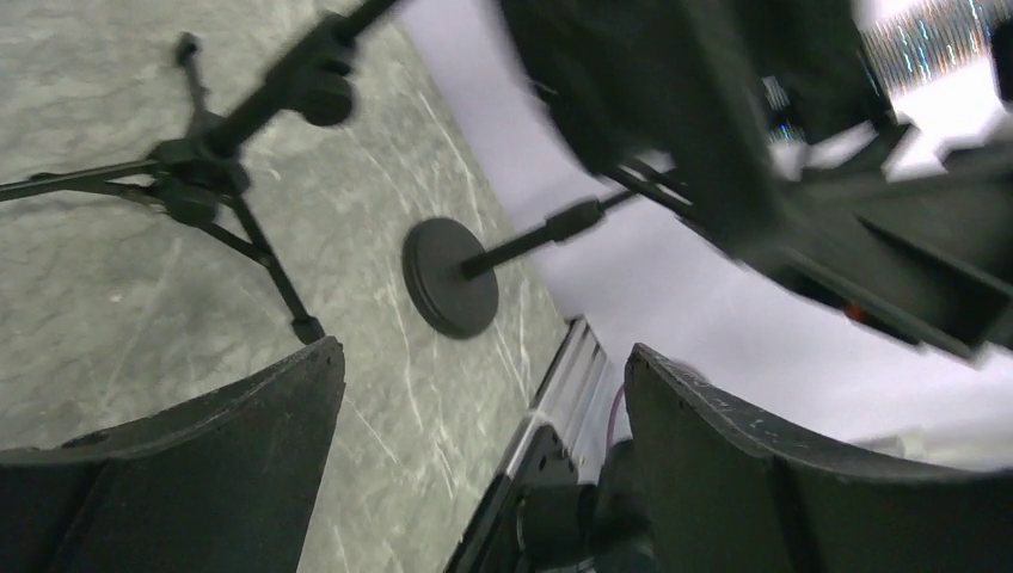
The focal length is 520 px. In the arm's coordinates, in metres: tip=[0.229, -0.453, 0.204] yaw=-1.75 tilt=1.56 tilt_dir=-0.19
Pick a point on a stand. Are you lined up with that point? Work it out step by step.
Stand: pixel (191, 166)
Going straight down, the gripper lands at: (178, 470)
Error right in the picture ≈ -0.069 m (as if seen from straight overhead; perspective puts the point's pixel right of the landing spot)
Error up in the picture ≈ 0.098 m
Picture right, in the arm's axes = (cos(yaw), sin(yaw)) = (cos(-1.75), sin(-1.75)) = (-0.178, -0.984)
Picture up, in the arm's axes = (-sin(yaw), cos(yaw)) = (0.984, -0.178)
Move = error right · picture right + error up · picture up = -0.069 · (-0.178, -0.984) + 0.098 · (0.984, -0.178) = (0.109, 0.050) m
New position = tip + move = (0.229, -0.453) + (0.109, 0.050) = (0.338, -0.403) m
Length of the move = √(0.109² + 0.050²) = 0.120 m
Lined up (within 0.02 m)? 0.120 ≥ 0.02, so no
